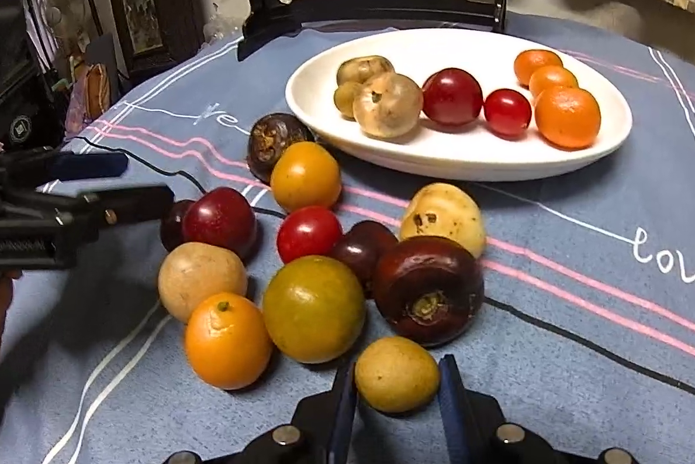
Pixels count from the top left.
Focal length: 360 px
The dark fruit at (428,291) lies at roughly 0.123 m from the camera.
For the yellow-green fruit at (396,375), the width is 0.027 m.
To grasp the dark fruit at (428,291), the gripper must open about 0.038 m.
